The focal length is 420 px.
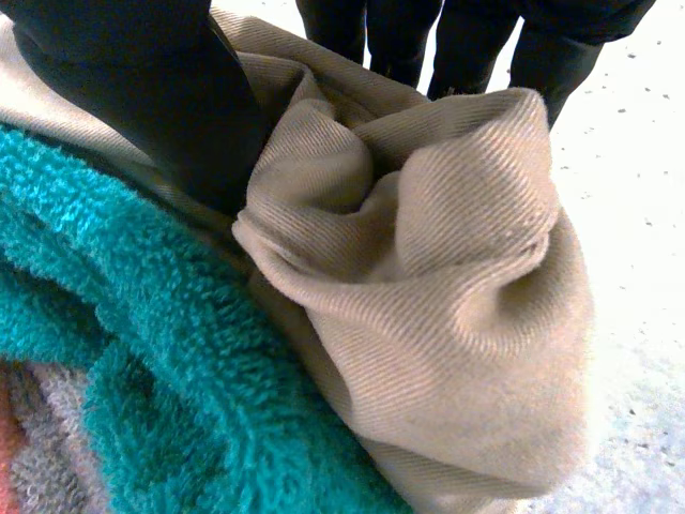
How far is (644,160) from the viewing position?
0.520 metres

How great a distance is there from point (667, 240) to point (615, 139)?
13.8 cm

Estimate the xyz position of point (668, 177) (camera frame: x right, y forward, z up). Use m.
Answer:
(0.405, 0.514, 0.094)

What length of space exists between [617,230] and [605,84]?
19.0cm

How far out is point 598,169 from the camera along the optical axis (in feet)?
1.729

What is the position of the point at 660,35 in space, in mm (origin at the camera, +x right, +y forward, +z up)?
(408, 530, 276)

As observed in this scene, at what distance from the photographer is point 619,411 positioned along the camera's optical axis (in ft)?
1.639

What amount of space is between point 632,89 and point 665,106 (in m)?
0.044

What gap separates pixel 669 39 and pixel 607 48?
2.81 inches

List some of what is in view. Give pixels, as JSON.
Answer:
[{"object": "teal towel", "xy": [130, 354]}, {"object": "folded beige cloth", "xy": [450, 290]}]

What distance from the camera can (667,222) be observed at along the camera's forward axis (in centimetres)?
50.9

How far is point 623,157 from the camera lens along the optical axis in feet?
1.718

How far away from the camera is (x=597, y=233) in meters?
0.521

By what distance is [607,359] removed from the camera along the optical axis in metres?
0.506

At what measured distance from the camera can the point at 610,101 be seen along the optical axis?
53.2 centimetres
